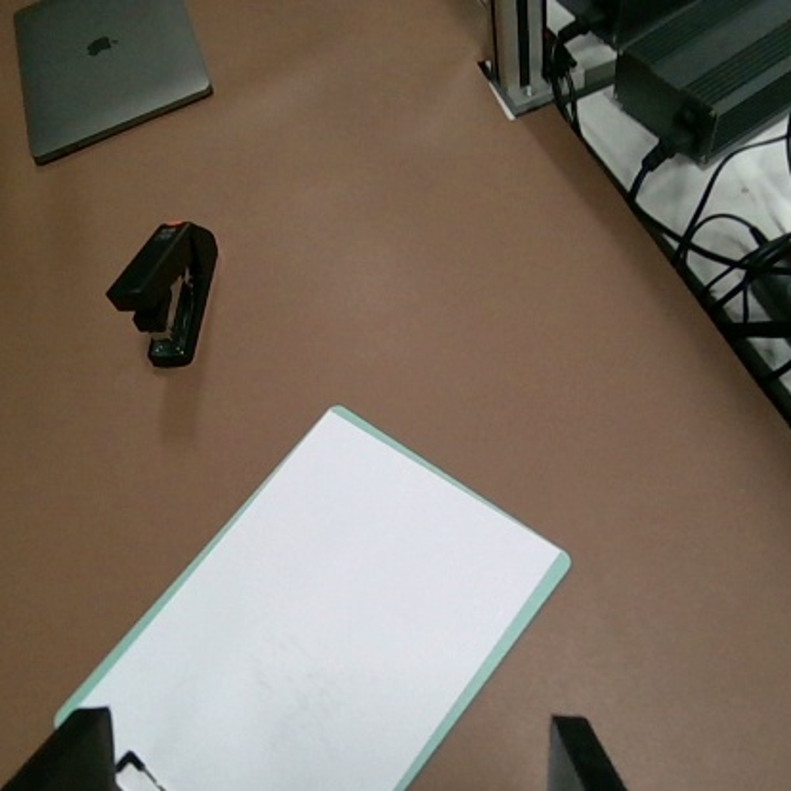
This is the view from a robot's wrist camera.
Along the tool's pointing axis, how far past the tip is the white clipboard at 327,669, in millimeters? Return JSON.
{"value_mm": 318}
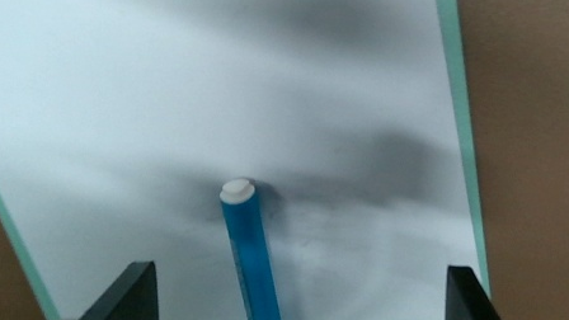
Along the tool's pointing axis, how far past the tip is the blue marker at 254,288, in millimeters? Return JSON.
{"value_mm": 56}
